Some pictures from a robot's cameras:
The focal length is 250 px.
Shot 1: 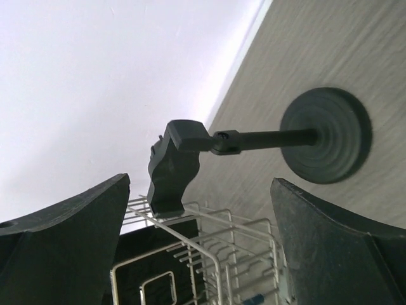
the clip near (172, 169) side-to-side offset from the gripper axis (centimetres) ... left 1.9
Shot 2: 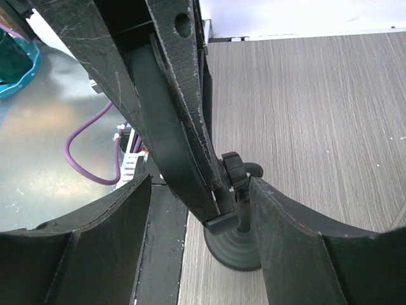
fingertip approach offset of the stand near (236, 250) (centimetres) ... 3.3
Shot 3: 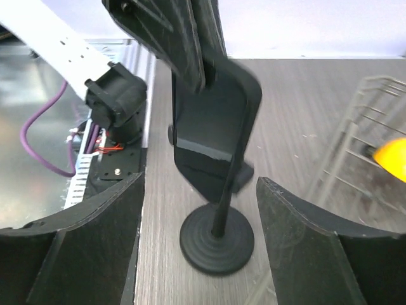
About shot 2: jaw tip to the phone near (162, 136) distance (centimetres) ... 5.7
